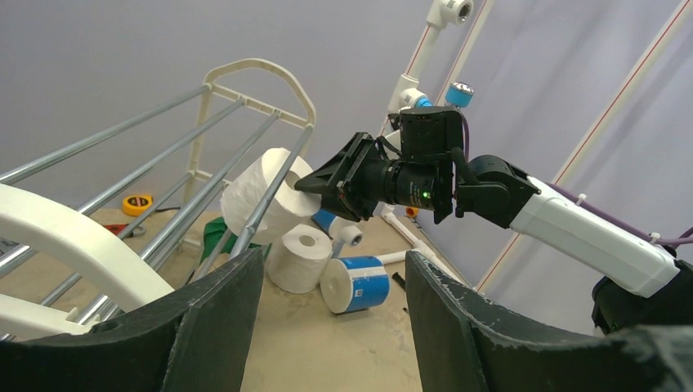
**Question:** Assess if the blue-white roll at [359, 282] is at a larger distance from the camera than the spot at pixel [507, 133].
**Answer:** No

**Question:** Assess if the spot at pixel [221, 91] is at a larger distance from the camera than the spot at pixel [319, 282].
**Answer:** No

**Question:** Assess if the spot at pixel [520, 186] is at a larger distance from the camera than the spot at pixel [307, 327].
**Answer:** No

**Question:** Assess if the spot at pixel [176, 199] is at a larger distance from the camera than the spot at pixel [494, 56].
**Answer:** No

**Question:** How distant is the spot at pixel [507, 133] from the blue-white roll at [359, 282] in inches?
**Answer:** About 25.4 inches

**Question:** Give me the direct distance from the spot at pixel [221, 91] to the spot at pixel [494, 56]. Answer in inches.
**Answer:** About 31.7 inches

